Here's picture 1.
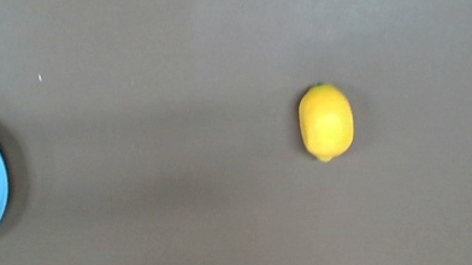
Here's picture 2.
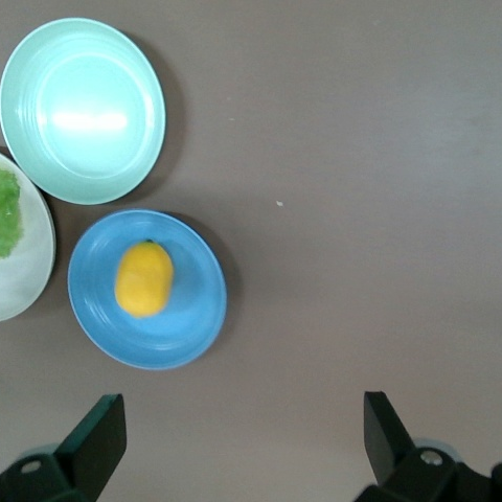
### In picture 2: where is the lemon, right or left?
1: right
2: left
2

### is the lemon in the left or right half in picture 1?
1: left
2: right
2

